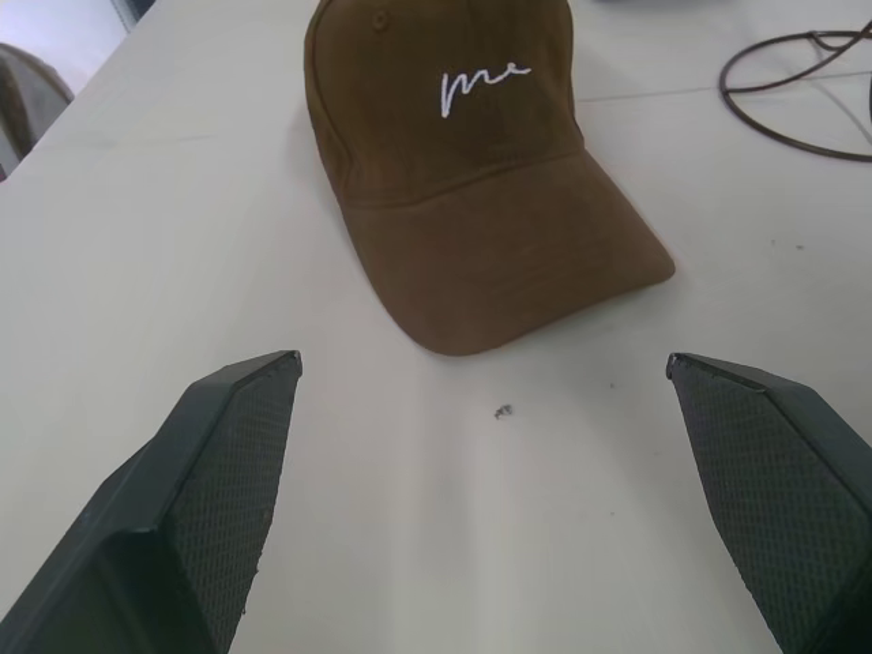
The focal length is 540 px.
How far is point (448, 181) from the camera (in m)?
0.301
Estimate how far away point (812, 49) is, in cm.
37.9
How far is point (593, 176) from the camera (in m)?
0.303
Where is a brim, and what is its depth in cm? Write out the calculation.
Location: (485, 262)
Edge pixels: (373, 288), (647, 226)
Size in the image = sqrt((647 - 373)**2 + (288 - 226)**2) = 281 px
Actual size ~ 14.8 cm
Depth = focal length * actual size / size in the image = 540 * 14.8 / 281 = 28.4 cm
